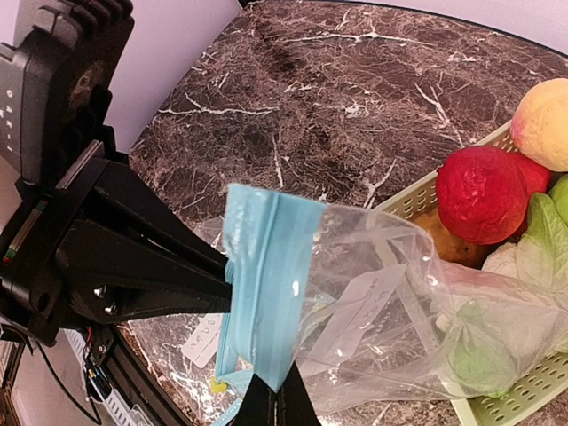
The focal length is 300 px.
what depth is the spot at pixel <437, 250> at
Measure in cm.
23.0
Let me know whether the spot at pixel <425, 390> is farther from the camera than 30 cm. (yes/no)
no
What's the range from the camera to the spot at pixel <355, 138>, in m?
0.364
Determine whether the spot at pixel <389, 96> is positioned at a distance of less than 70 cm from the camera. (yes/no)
yes
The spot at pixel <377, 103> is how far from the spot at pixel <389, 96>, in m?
0.020
